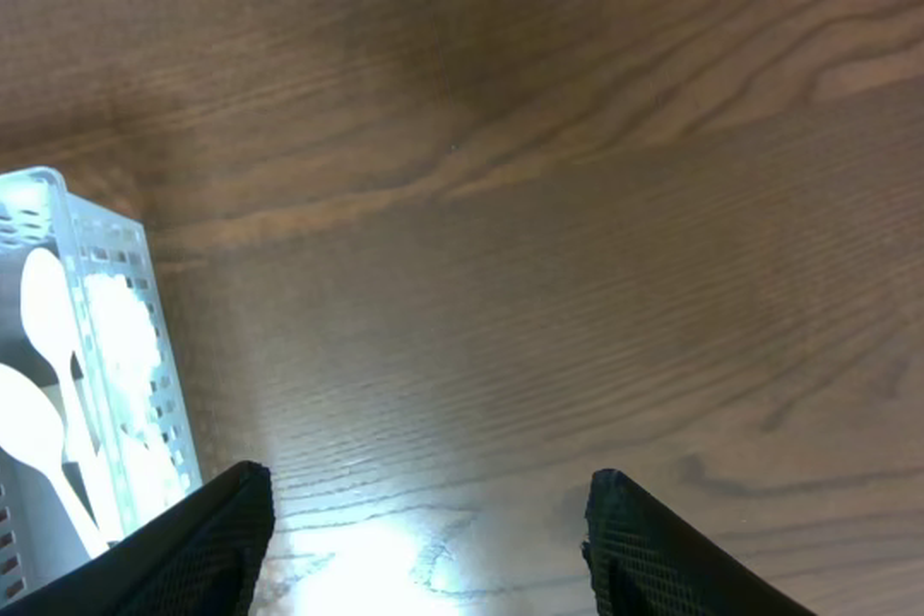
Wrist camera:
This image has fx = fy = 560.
the white spoon at pixel (23,420) offset from the fingertips along pointing direction:
0.172m
sideways alignment to the white spoon at pixel (23,420):
0.219m left
